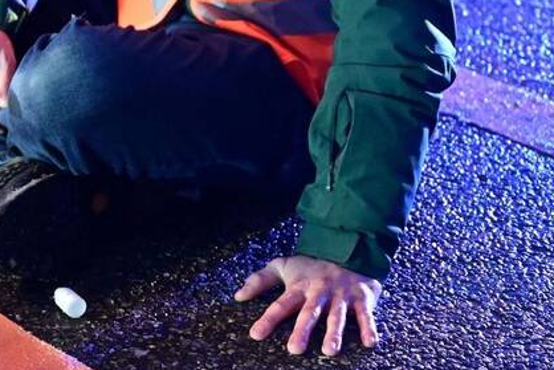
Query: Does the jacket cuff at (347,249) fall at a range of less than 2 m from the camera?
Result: No
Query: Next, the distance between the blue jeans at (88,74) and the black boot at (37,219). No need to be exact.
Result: 0.2 m
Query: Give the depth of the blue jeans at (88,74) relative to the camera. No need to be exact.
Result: 3.0 m
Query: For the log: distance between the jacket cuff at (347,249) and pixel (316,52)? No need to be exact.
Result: 0.3 m
